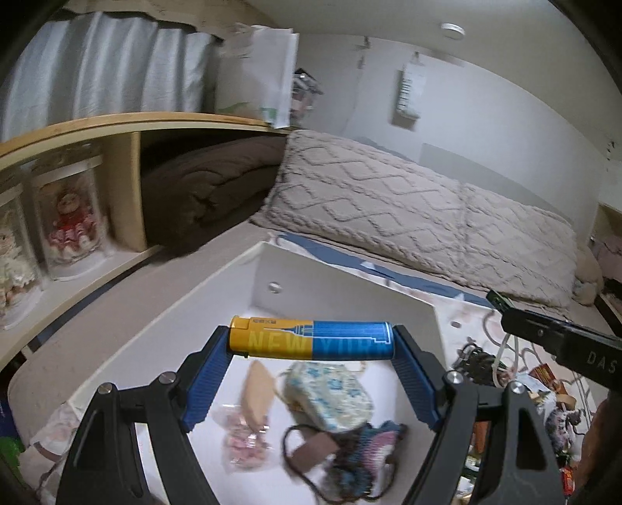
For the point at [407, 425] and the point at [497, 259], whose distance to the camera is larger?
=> the point at [497, 259]
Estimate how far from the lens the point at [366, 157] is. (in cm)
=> approx. 70.9 cm
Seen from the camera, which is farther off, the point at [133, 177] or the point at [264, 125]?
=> the point at [264, 125]
